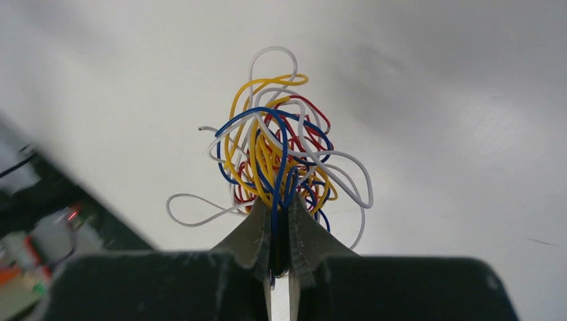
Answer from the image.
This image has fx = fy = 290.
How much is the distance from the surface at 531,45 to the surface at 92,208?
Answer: About 63.4 cm.
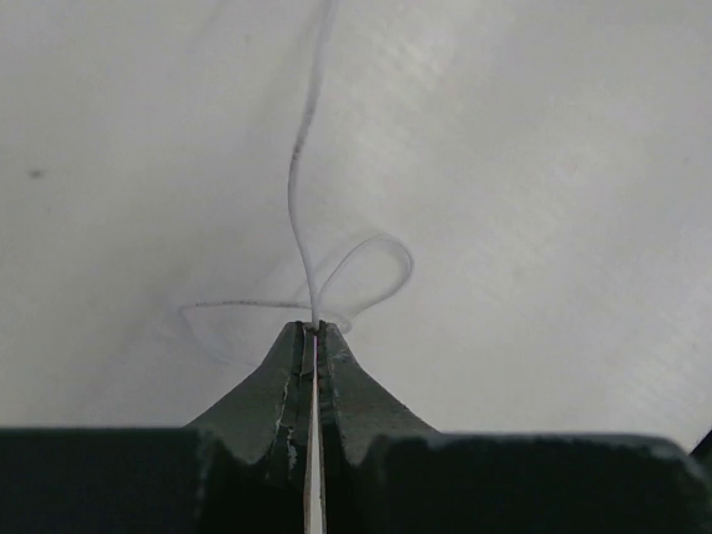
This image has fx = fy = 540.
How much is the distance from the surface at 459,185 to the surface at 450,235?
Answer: About 1.9 cm.
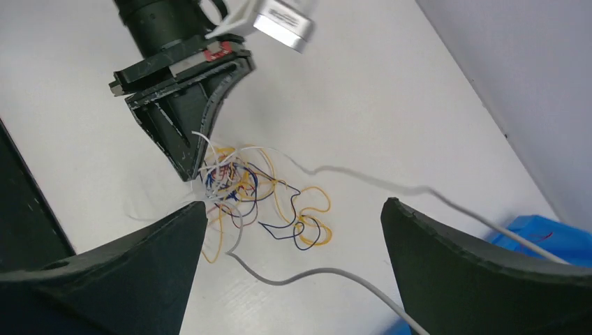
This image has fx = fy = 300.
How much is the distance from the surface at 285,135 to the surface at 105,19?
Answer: About 30.3 cm.
